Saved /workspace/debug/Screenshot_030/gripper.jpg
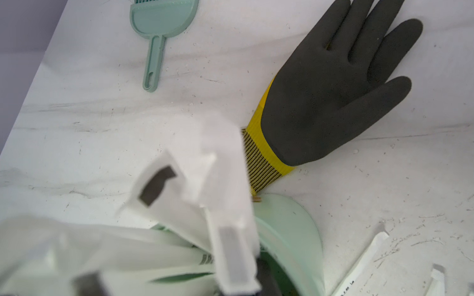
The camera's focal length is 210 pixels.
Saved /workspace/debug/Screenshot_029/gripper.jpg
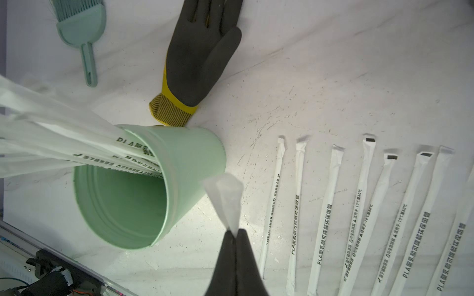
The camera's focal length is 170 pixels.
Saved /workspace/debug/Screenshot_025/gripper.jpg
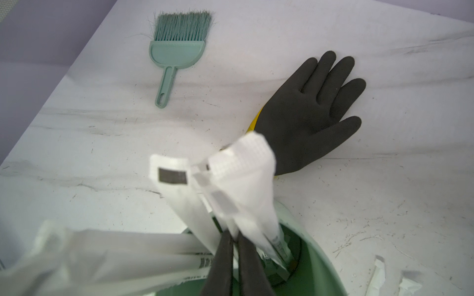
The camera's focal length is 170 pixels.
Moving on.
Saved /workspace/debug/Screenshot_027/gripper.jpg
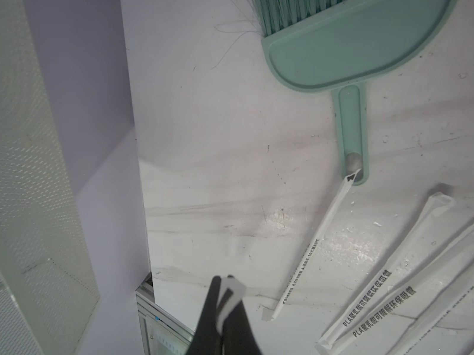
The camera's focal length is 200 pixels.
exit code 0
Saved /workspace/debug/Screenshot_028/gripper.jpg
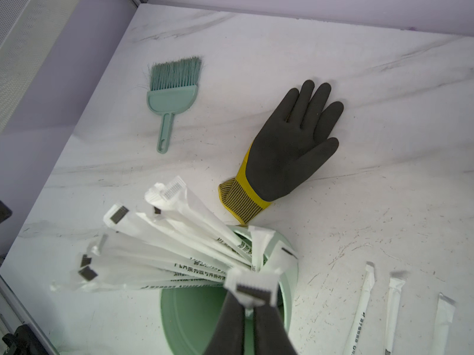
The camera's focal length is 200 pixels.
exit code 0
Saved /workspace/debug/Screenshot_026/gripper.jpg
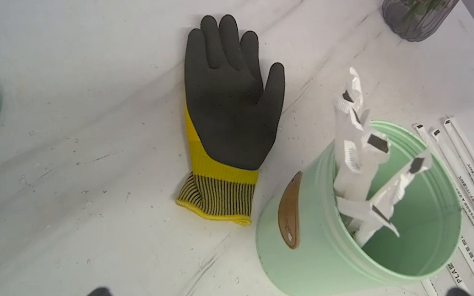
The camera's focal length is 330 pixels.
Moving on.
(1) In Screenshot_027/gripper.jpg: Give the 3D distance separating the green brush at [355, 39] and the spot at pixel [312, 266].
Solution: Measured in 3D, the distance from the green brush at [355, 39] to the spot at pixel [312, 266] is 20.8 cm.
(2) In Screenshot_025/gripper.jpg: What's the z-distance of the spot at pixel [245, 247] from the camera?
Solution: The z-distance from the camera to the spot at pixel [245, 247] is 8.0 cm.
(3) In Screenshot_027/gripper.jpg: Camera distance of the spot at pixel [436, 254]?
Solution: The spot at pixel [436, 254] has a depth from the camera of 18.0 cm.
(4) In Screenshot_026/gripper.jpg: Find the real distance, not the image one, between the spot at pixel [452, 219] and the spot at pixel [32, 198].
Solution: The estimated distance from the spot at pixel [32, 198] to the spot at pixel [452, 219] is 33.3 cm.
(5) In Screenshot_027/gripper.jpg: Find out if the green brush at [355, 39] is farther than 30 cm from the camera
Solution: nope
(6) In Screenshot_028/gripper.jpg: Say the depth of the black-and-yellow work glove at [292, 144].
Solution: The camera is separated from the black-and-yellow work glove at [292, 144] by 29.7 cm.
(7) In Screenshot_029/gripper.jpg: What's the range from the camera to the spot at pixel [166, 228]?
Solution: The distance between the lens and the spot at pixel [166, 228] is 14.0 cm.
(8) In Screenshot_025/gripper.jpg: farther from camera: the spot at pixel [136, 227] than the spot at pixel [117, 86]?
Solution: nope
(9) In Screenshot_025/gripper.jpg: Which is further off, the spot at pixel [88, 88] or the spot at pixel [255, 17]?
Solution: For the spot at pixel [88, 88] versus the spot at pixel [255, 17], the deeper object is the spot at pixel [88, 88].
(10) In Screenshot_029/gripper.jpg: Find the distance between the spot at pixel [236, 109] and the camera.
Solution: The distance from the camera to the spot at pixel [236, 109] comes out to 27.2 cm.
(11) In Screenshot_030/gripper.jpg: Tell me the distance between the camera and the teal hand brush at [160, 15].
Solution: Along the camera's viewing axis, the teal hand brush at [160, 15] is 32.7 cm out.
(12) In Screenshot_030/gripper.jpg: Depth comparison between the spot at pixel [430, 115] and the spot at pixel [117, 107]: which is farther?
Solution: Comparing the spot at pixel [430, 115] with the spot at pixel [117, 107], the object at greater depth is the spot at pixel [117, 107].
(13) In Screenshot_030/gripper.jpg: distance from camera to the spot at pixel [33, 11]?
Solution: The z-distance from the camera to the spot at pixel [33, 11] is 41.1 cm.
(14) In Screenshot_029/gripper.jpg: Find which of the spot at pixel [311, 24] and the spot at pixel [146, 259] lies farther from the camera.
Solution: Comparing the spot at pixel [146, 259] and the spot at pixel [311, 24], the more distant object is the spot at pixel [146, 259].
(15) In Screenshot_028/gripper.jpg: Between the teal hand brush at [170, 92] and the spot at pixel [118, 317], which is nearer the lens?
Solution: Looking at the spot at pixel [118, 317] and the teal hand brush at [170, 92], the camera sits closer to the spot at pixel [118, 317].
